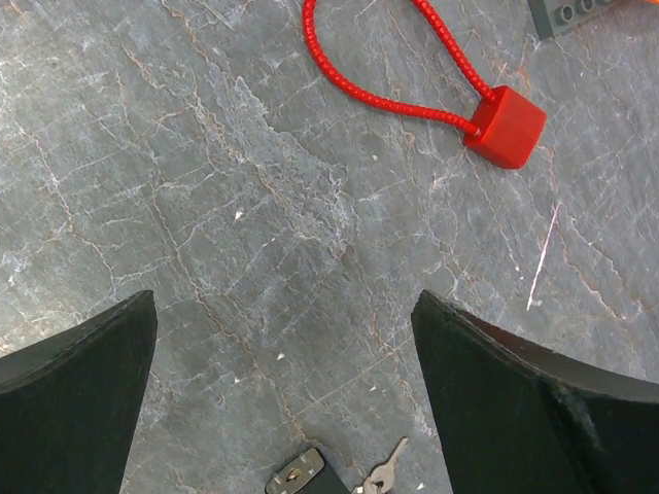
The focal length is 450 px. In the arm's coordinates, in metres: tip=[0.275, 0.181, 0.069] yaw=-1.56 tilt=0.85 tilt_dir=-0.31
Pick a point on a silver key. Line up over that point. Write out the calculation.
Silver key: at (383, 473)
Where the gripper would land: (240, 272)
Gap right in the picture ≈ 0.080 m
Gap up in the picture ≈ -0.117 m
Picture right, in the arm's axes = (cos(yaw), sin(yaw)) = (cos(-1.56), sin(-1.56)) = (0.011, -1.000)
Picture up, in the arm's axes = (-sin(yaw), cos(yaw)) = (1.000, 0.011)
Move = gap right × picture right + gap up × picture up = 0.080 × (0.011, -1.000) + (-0.117) × (1.000, 0.011) = (-0.116, -0.081) m
Target = tip + move = (0.275, 0.181) + (-0.116, -0.081) = (0.159, 0.100) m
Length of the move = √((-0.116)² + (-0.081)²) = 0.141 m
Lined up before the move (within 0.02 m)? 0.141 ≥ 0.02, so no
